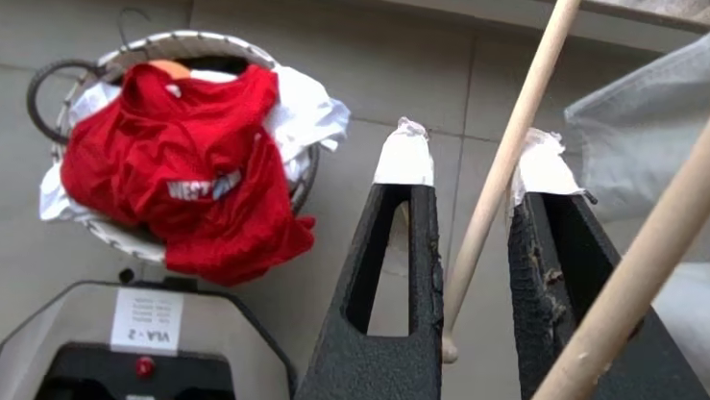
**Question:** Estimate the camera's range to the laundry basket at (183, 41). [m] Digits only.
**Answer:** 0.939

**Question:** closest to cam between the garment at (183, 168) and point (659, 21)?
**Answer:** garment at (183, 168)

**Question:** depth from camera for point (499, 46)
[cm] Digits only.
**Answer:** 128.0

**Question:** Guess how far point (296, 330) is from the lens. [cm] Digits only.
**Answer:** 127.3

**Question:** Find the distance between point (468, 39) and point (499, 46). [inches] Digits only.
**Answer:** 2.6

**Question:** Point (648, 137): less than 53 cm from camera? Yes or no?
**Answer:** no

